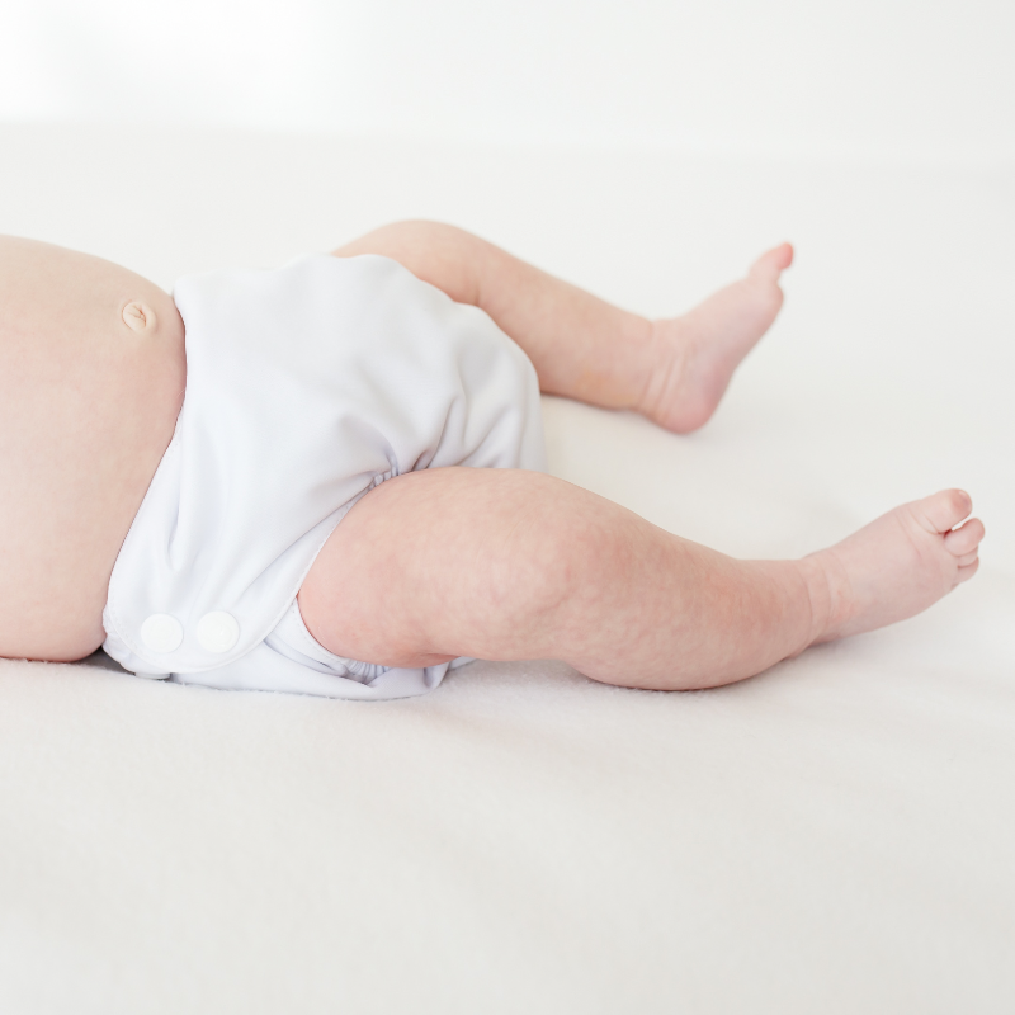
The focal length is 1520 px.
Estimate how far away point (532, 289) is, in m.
0.674
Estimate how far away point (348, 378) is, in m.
0.555
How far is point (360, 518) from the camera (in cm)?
54.3
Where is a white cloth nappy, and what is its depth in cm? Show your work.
Location: (301, 461)
Edges: (156, 674), (423, 282)
Size in the image = sqrt((423 - 156)**2 + (674 - 282)**2) = 474 px
True size ~ 17.0 cm
Distance from the camera = focal length * true size / size in the image = 1520 * 17.0 / 474 = 54.5 cm
